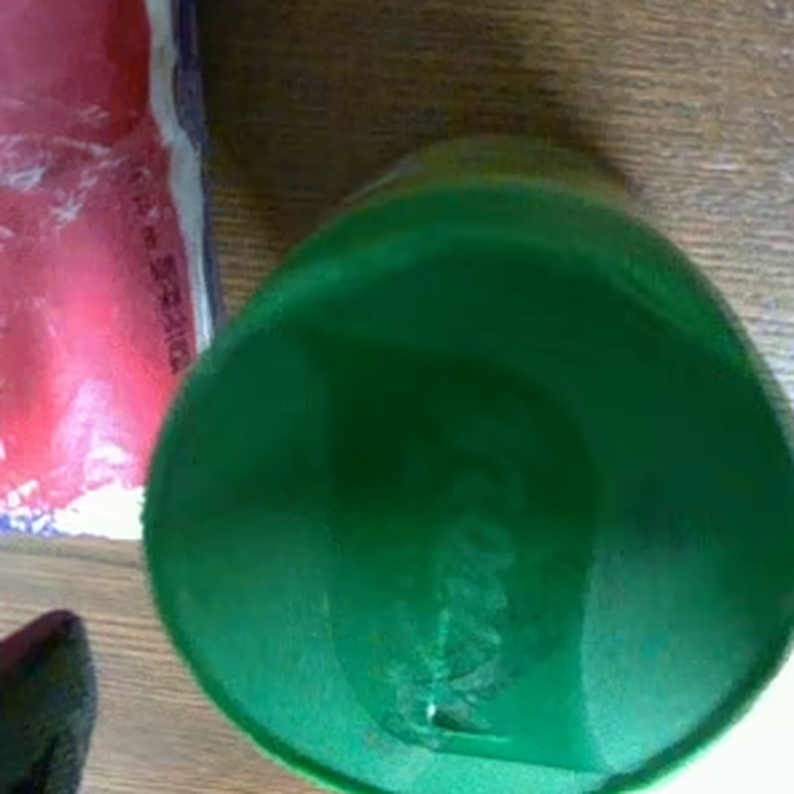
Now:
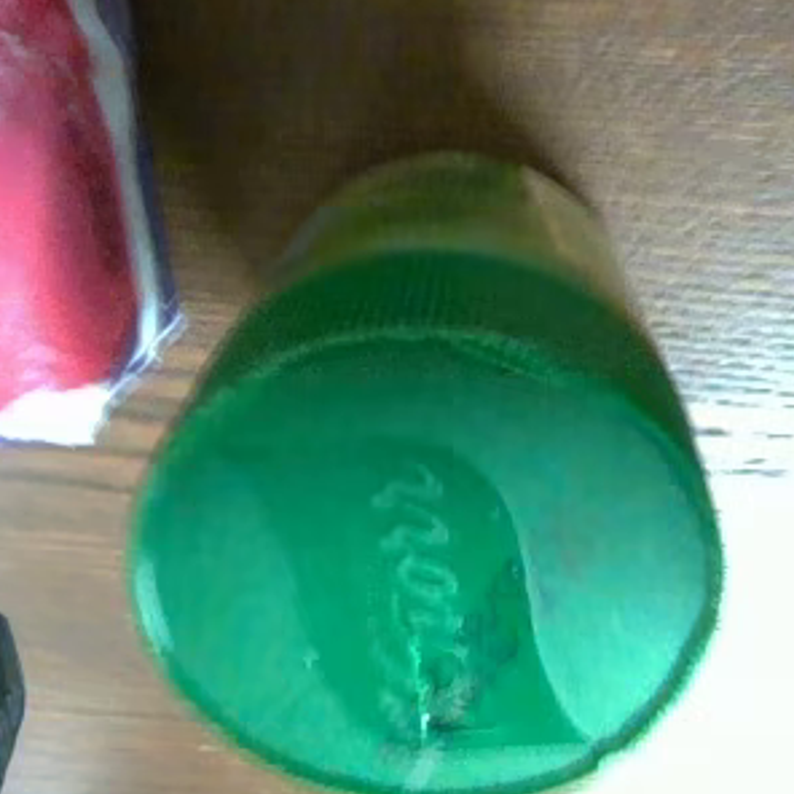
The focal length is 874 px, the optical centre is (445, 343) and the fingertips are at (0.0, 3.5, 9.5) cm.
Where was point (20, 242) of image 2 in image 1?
[95, 346]
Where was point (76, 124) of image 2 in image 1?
[154, 229]
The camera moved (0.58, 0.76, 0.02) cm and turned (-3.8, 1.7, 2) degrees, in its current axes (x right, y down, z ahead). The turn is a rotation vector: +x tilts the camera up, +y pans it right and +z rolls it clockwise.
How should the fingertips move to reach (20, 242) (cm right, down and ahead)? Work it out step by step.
In image 1: (95, 346)
Lens distortion: small
Corrected for the turn = (95, 346) rotated by (3.8, -1.7, -2) degrees = (63, 301)
Disparity in y = 301 − 242 = 59 px
Pixels from centre = 301 − 343 = -42 px
Depth = (focal length × move down − pixels from centre × move ahead) ÷ disparity = (874 × 0.76 − (-42) × 0.02) ÷ 59 = (664.24 − (-0.84)) ÷ 59 = 665.08 ÷ 59 = 11.3 cm
Right of the camera = (x − centre x) × depth ÷ focal length = (20 − 445) × 11.3 ÷ 874 = -5.5 cm
Down from the camera = (y − centre y) × depth ÷ focal length = (242 − 343) × 11.3 ÷ 874 = -1.3 cm
Offset = (right, down, depth) − fingertips = (-5.5, -1.3, 11.3) − (0.0, 3.5, 9.5) = (-5.5, -4.8, 1.8) cm
Would the fingertips close on that exact spot? no
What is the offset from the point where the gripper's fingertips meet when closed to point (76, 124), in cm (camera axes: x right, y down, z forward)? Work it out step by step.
In image 1: (154, 229)
Lens distortion: small
Corrected for the turn = (154, 229) rotated by (3.8, -1.7, -2) degrees = (117, 179)
Disparity in y = 179 − 124 = 55 px
Pixels from centre = 179 − 343 = -164 px
Depth = (focal length × move down − pixels from centre × move ahead) ÷ disparity = (874 × 0.76 − (-164) × 0.02) ÷ 55 = (664.24 − (-3.28)) ÷ 55 = 667.52 ÷ 55 = 12.1 cm
Right of the camera = (x − centre x) × depth ÷ focal length = (76 − 445) × 12.1 ÷ 874 = -5.1 cm
Down from the camera = (y − centre y) × depth ÷ focal length = (124 − 343) × 12.1 ÷ 874 = -3.0 cm
Offset = (right, down, depth) − fingertips = (-5.1, -3.0, 12.1) − (0.0, 3.5, 9.5) = (-5.1, -6.5, 2.6) cm
Would the fingertips close on that exact spot? no
